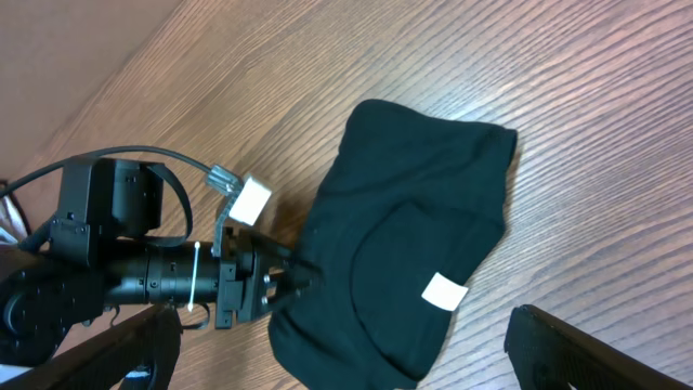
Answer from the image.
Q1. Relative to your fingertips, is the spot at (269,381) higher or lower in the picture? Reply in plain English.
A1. The spot at (269,381) is lower in the picture.

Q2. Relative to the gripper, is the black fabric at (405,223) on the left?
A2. no

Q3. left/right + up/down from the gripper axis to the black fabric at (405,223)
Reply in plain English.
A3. The in-plane displacement from the gripper axis to the black fabric at (405,223) amounts to 2.3 inches right and 3.9 inches down.

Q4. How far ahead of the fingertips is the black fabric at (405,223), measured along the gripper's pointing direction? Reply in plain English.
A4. Moving straight along its axis, the tool tip reaches the level of the black fabric at (405,223) after 9.1 inches.

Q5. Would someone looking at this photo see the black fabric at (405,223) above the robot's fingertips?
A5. Yes.

